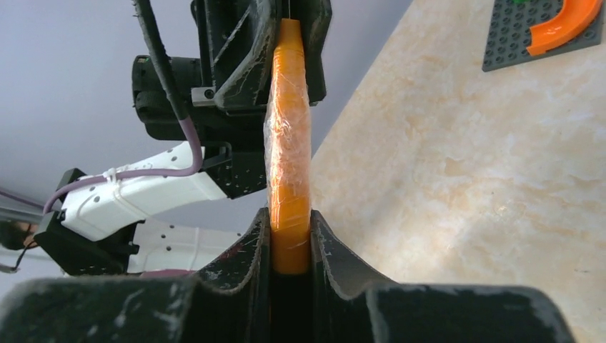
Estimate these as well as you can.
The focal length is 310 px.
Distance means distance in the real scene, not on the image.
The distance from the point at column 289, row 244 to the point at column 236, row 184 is 21.7 centimetres.
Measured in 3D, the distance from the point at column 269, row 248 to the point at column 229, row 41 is 10.9 centimetres.
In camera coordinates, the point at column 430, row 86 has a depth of 53.3 centimetres.
